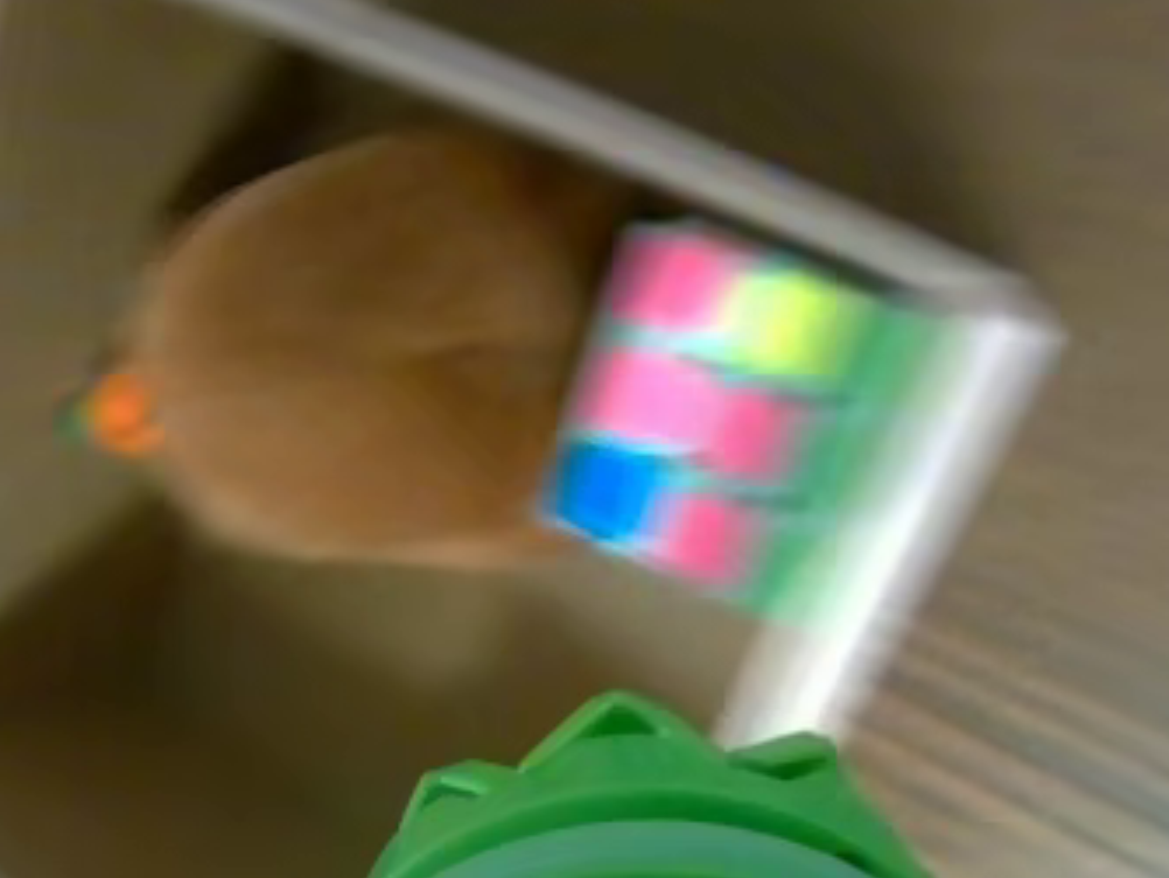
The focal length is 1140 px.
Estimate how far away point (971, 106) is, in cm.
22.6
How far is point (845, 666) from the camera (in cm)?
25.0
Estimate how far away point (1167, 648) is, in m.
0.224
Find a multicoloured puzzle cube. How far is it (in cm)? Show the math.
Pixel: (747, 369)
Edges: (665, 568), (794, 258)
Size in the image = √((794 − 665)² + (568 − 258)²) = 336 px
Real size ≈ 5.7 cm
Depth = focal length × real size ÷ size in the image = 1140 × 5.7 ÷ 336 = 19.3 cm
